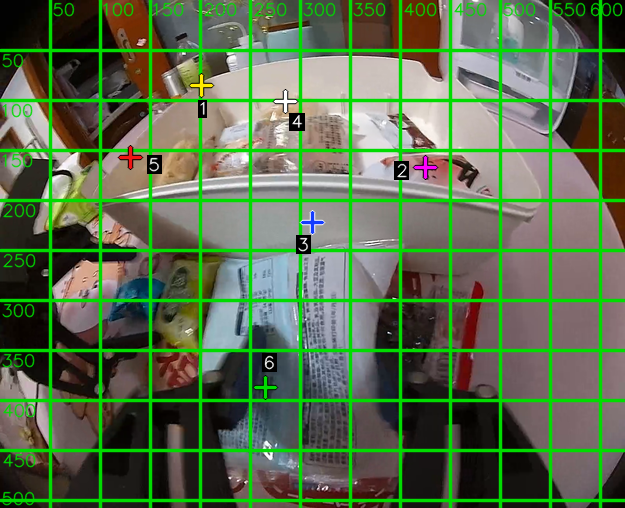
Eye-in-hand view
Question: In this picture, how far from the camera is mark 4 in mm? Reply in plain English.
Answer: Depth: 262 millimeters.

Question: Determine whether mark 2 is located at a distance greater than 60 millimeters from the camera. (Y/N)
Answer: Y

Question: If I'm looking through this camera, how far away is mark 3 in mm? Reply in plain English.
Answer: It's roughly 120 millimeters from the lens.

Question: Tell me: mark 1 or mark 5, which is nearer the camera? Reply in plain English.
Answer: Mark 5 is closer.

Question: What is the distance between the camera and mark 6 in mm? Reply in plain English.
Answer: I'd say 106 millimeters.

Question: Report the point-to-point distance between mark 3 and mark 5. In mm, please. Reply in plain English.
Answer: Somewhere around 199 millimeters.

